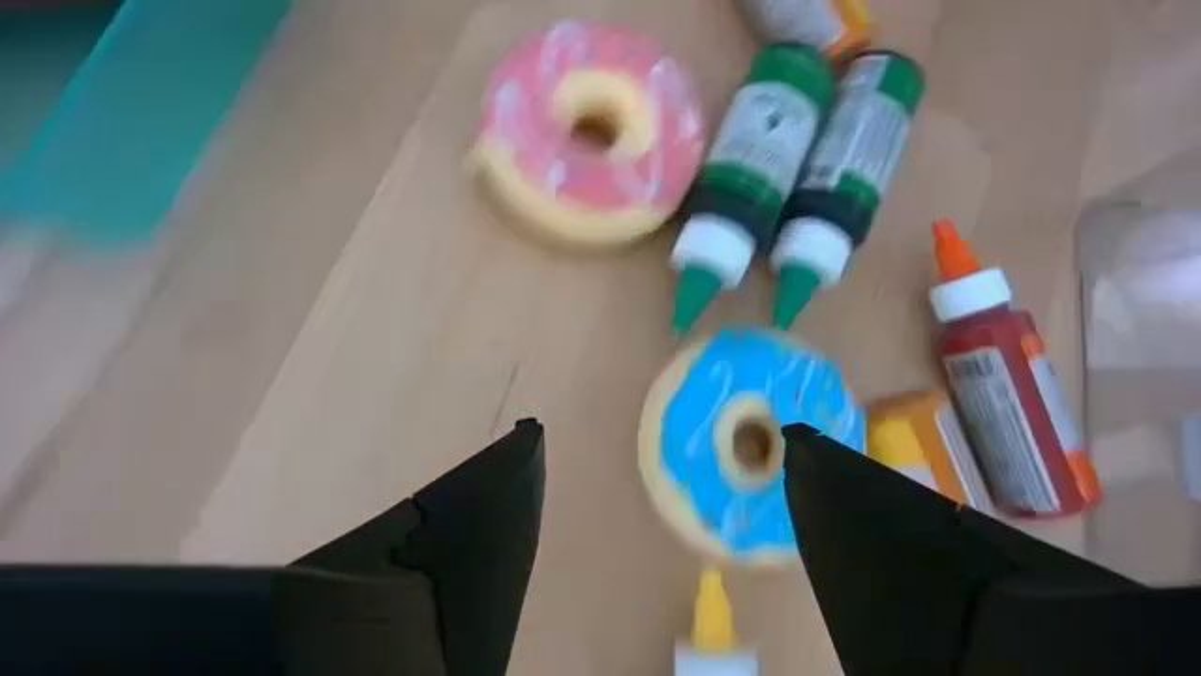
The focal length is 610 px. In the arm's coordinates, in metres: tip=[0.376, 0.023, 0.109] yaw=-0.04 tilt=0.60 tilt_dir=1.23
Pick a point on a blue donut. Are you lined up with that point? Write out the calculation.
Blue donut: at (745, 447)
Spot straight below the gripper: (571, 465)
Error right in the image ≈ 0.055 m
Error up in the image ≈ 0.005 m
Image right, in the arm's axes = (cos(yaw), sin(yaw)) = (cos(-0.04), sin(-0.04)) = (0.999, -0.040)
Image up, in the arm's axes = (-sin(yaw), cos(yaw)) = (0.040, 0.999)
Move = error right × image right + error up × image up = 0.055 × (0.999, -0.040) + 0.005 × (0.040, 0.999) = (0.055, 0.003) m
Target = tip + move = (0.376, 0.023) + (0.055, 0.003) = (0.431, 0.026) m
Length of the move = √(0.055² + 0.003²) = 0.055 m
Lined up (within 0.02 m)? 0.055 ≥ 0.02, so no
